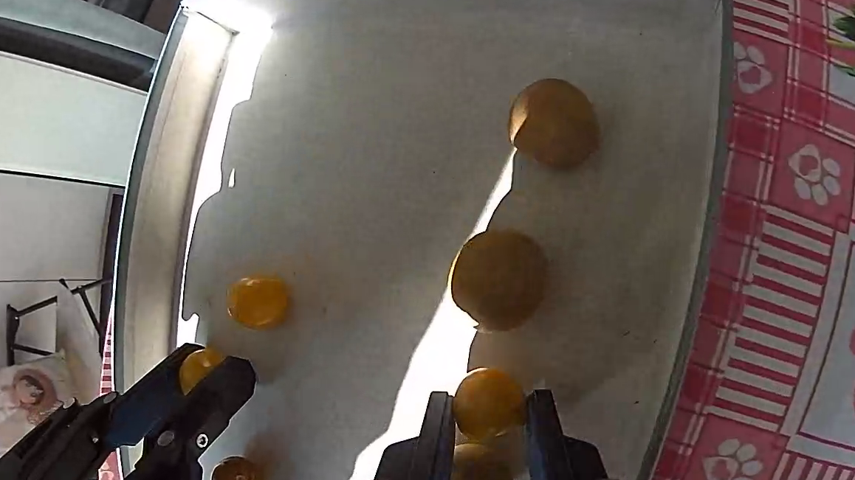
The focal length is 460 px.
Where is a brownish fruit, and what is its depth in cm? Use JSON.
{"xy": [553, 119], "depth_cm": 10.9}
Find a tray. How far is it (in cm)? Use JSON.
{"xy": [323, 133], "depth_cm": 14.8}
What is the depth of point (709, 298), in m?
0.119
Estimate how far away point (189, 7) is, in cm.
13.4
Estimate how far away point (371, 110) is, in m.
0.143
